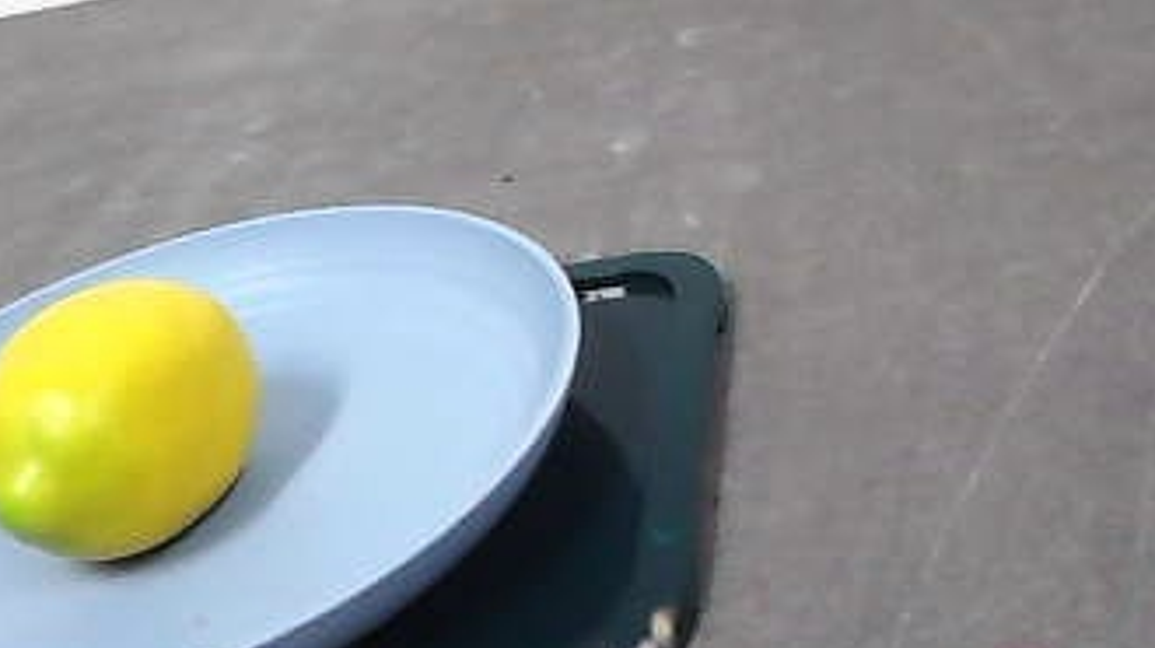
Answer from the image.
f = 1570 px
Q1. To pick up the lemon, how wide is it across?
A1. 6.9 cm

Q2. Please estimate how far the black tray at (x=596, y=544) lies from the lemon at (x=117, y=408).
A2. 10.4 cm

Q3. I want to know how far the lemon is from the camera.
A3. 33.1 cm

